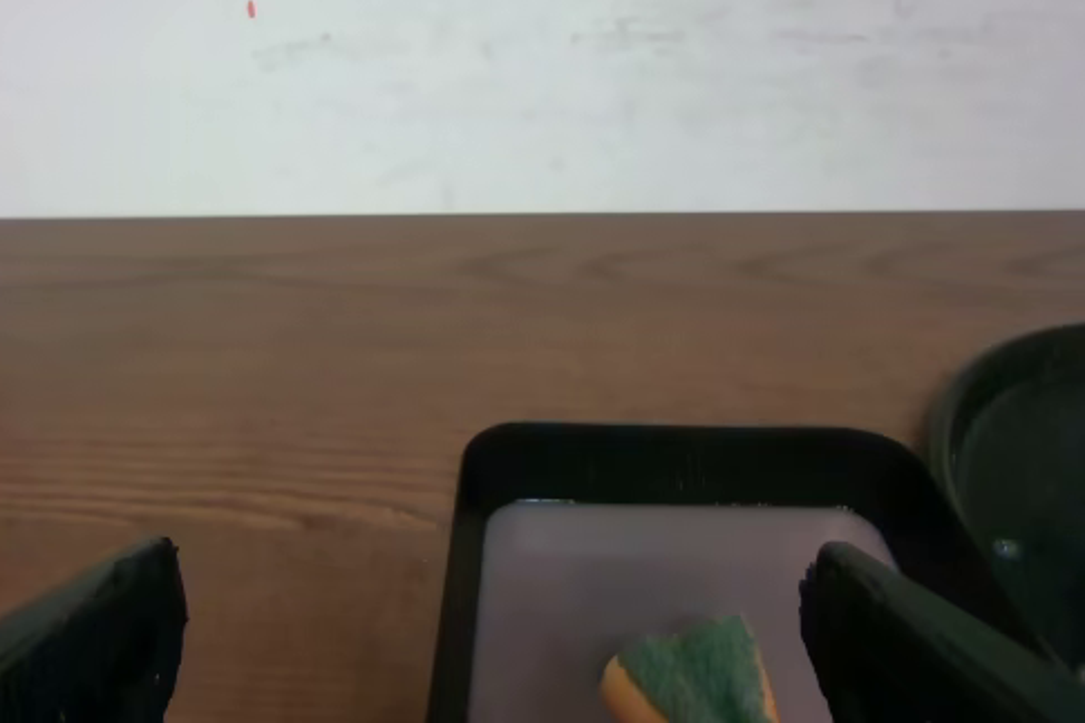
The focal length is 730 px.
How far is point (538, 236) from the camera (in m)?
0.57
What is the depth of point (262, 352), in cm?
44.2
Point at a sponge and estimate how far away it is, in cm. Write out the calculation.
Position in the image: (685, 679)
Edge pixels: (605, 669), (763, 669)
Apparent size = 763 − 605 = 158 px
Physical size ≈ 4.9 cm
Distance from the camera = focal length × physical size / apparent size = 730 × 4.9 / 158 = 22.6 cm
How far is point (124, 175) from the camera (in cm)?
60.6
